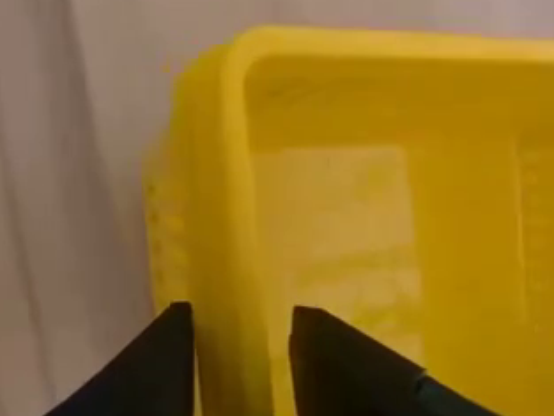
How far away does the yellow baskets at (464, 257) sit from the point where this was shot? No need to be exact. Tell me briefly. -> Looks like 22 centimeters.
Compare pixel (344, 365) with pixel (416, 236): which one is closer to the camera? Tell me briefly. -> That's pixel (344, 365).
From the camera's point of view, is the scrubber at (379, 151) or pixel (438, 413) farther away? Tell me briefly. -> The camera can't see the scrubber from here.
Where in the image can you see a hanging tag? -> No hanging tag in view, so I can't say.
